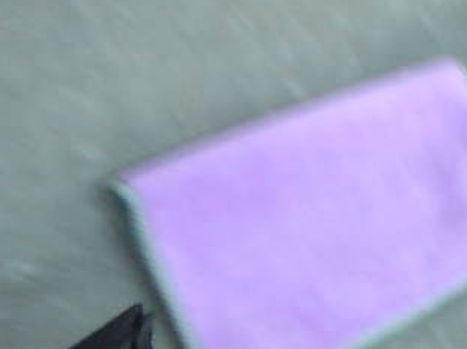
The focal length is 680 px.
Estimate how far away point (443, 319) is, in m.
0.389
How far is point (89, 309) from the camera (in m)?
0.323
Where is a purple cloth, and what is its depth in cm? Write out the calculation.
Position in the image: (305, 230)
Edges: (284, 112), (379, 335)
Size in pixels = √((379 - 284)² + (335 - 112)²) = 242 px
True size ≈ 13.4 cm
Distance = focal length × true size / size in pixels = 680 × 13.4 / 242 = 37.7 cm
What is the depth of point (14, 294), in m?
0.314
